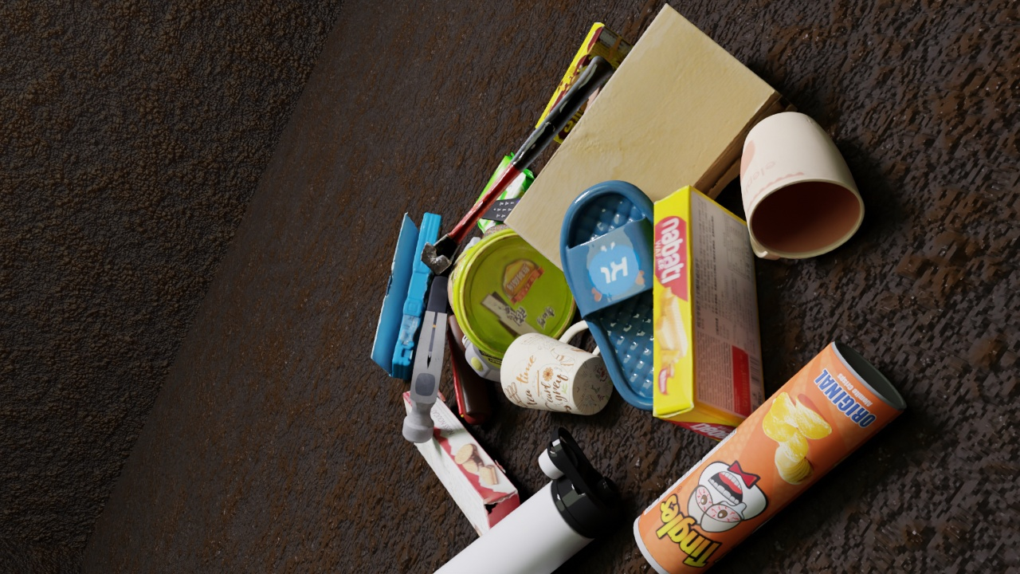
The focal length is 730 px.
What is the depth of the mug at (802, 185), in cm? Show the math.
Edges: (799, 112), (799, 258)
Real span across the line of sight ≈ 12.1 cm
Apparent span = 258 - 112 = 146 px
Depth = focal length × real span / apparent span = 730 × 12.1 / 146 = 60.5 cm
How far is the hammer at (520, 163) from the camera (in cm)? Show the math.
Edges: (605, 59), (428, 267)
Real span across the line of sight ≈ 32.8 cm
Apparent span = √((605 - 428)² + (267 - 59)²) = 273 px
Depth = focal length × real span / apparent span = 730 × 32.8 / 273 = 87.7 cm
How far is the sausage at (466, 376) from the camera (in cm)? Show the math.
Edges: (453, 316), (468, 424)
Real span across the line of sight ≈ 13.8 cm
Apparent span = √((468 - 453)² + (424 - 316)²) = 109 px
Depth = focal length × real span / apparent span = 730 × 13.8 / 109 = 92.4 cm
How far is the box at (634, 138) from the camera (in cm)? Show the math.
Edges: (721, 47), (558, 268)
Real span across the line of sight ≈ 26.4 cm
Apparent span = √((721 - 558)² + (268 - 47)²) = 275 px
Depth = focal length × real span / apparent span = 730 × 26.4 / 275 = 70.1 cm
